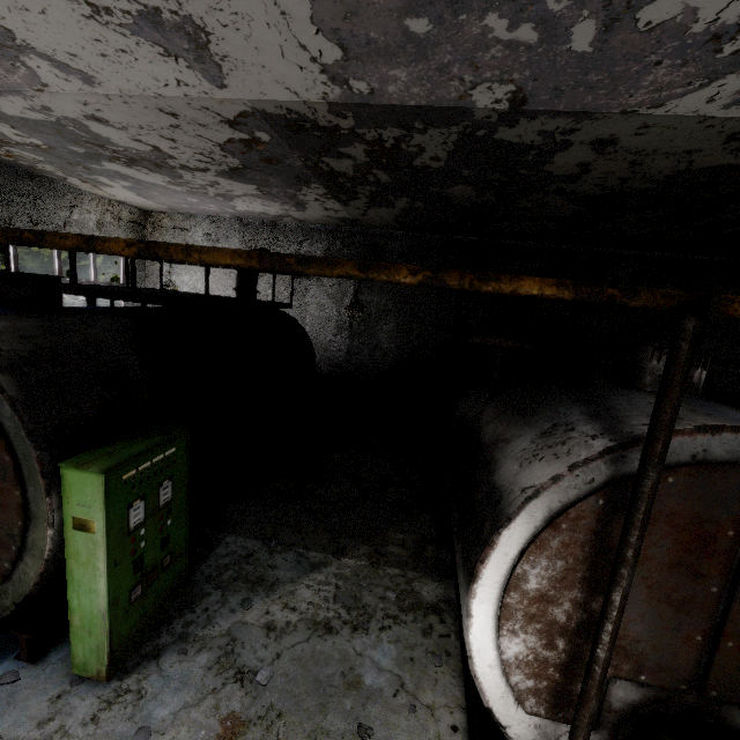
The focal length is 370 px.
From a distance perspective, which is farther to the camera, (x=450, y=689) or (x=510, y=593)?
(x=450, y=689)

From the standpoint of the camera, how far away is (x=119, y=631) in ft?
13.2

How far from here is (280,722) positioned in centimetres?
379

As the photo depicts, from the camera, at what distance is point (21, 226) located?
10773 millimetres

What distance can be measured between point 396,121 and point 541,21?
8.16 ft

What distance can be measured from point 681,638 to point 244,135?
8584 millimetres

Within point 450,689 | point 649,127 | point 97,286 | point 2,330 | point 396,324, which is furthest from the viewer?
point 396,324

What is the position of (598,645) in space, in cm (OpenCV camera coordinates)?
(154, 186, 250)

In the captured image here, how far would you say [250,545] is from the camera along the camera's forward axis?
6.33 metres

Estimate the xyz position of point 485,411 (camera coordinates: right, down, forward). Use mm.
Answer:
(1618, 577, 5203)

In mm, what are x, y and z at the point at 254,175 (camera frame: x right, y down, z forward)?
(-2730, -4624, 8781)

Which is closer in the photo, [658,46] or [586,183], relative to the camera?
[658,46]

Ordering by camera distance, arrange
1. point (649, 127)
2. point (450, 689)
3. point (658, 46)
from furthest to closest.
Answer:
point (649, 127) → point (450, 689) → point (658, 46)

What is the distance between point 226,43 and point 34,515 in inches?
211

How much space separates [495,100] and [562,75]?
81 cm

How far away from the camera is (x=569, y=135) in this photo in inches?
209

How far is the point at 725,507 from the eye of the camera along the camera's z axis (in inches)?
105

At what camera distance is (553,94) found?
436cm

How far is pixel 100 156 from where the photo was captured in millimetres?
8633

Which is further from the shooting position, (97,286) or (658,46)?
(97,286)

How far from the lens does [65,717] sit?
3.63m

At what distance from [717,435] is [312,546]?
228 inches

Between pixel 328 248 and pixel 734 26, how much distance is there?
12.2 m
